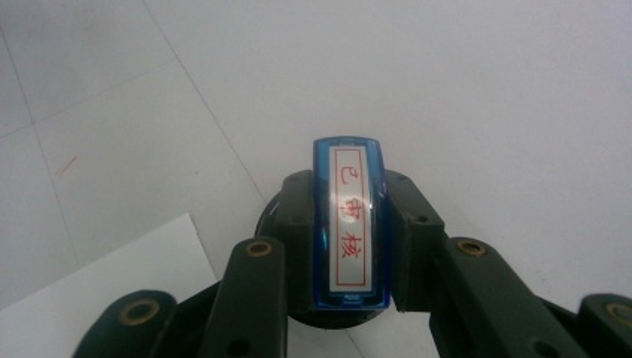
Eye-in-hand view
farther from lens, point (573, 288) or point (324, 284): Point (573, 288).
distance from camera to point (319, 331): 140 mm.
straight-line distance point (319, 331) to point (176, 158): 117 mm.
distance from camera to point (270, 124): 186 mm.
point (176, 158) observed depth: 178 mm.
